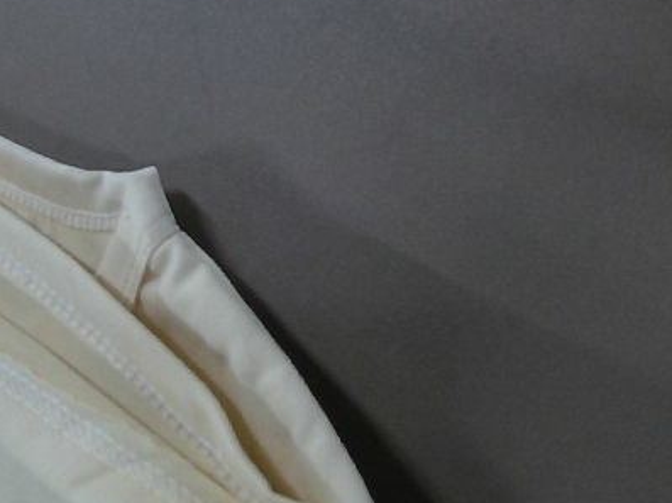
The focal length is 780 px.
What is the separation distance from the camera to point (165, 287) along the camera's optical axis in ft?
0.66

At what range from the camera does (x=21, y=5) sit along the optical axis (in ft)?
0.75

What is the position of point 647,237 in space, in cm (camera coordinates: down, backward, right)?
(-0.3, -17.4, 6.8)

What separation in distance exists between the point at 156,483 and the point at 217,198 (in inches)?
2.89

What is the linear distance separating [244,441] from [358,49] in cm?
10.0

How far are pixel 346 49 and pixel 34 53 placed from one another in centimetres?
9.6

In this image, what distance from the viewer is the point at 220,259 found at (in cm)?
20.6

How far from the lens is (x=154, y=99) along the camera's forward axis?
21.3 centimetres

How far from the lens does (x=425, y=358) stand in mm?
189

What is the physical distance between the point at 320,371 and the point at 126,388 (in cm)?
5.0

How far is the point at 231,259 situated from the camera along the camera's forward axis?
0.20 m

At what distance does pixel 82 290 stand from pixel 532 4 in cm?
13.4

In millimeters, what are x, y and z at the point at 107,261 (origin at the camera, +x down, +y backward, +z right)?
(3, -211, -62)

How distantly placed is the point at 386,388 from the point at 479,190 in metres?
0.05

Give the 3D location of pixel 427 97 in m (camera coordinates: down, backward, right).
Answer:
(-0.037, -0.189, 0.022)

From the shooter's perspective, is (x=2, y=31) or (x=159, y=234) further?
(x=2, y=31)

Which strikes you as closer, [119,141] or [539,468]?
[539,468]

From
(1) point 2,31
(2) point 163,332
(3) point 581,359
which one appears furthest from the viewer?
(1) point 2,31

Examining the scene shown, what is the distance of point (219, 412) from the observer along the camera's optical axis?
0.19 metres

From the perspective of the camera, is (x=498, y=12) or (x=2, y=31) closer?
(x=498, y=12)

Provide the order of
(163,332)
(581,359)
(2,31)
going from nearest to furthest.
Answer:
1. (581,359)
2. (163,332)
3. (2,31)

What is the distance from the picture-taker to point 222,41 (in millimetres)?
207

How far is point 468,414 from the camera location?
0.18 m
